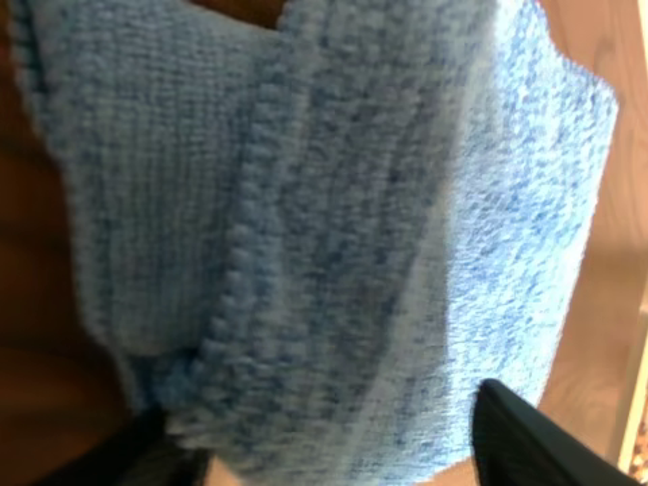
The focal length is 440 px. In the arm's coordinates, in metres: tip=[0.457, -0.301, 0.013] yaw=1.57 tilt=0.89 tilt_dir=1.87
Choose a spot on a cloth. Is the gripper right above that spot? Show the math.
Cloth: at (332, 168)
Spot straight below the gripper: (333, 399)
Offset right in the picture ≈ -0.005 m
Offset up in the picture ≈ 0.049 m
Picture right, in the arm's axes = (cos(yaw), sin(yaw)) = (cos(1.57), sin(1.57)) = (0.001, 1.000)
Picture up, in the arm's axes = (-sin(yaw), cos(yaw)) = (-1.000, 0.001)
Move = offset right * picture right + offset up * picture up = -0.005 * (0.001, 1.000) + 0.049 * (-1.000, 0.001) = (-0.049, -0.005) m
Goal = tip + move = (0.457, -0.301) + (-0.049, -0.005) = (0.408, -0.306) m
Length of the move = sqrt((-0.049)^2 + (-0.005)^2) = 0.049 m
Lined up (within 0.02 m)? 0.049 >= 0.02, so no
